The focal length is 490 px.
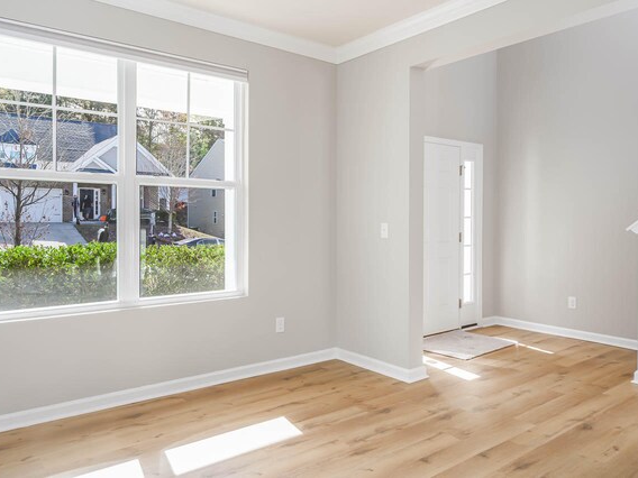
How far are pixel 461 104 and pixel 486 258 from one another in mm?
1822

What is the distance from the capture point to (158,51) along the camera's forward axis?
346 cm

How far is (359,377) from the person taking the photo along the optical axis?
13.0 ft

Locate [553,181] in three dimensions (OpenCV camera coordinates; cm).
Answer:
(257, -64, 545)

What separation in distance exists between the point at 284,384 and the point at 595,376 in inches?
99.0

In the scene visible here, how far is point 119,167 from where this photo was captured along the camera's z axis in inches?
133

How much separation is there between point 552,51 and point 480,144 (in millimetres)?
1221

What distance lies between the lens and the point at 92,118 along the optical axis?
3.27m

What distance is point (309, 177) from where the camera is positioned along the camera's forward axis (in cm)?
432

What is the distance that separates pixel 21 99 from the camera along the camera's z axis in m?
3.03

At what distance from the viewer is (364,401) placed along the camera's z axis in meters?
3.46

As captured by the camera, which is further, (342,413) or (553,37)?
(553,37)

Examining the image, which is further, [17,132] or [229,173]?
[229,173]

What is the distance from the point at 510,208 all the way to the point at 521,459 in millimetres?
3793

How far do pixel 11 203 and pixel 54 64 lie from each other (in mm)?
925

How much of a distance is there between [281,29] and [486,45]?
159 centimetres

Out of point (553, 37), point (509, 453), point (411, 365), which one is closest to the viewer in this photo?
point (509, 453)

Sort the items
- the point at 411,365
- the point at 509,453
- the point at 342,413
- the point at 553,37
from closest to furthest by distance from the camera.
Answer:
1. the point at 509,453
2. the point at 342,413
3. the point at 411,365
4. the point at 553,37

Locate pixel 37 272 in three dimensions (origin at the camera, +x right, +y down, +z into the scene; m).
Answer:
(-1.78, 0.21, 3.10)

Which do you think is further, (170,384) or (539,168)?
(539,168)

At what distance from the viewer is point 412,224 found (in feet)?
12.8

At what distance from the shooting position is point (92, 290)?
3307mm

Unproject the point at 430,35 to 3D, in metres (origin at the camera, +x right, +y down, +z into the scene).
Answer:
(0.83, -1.51, 3.66)
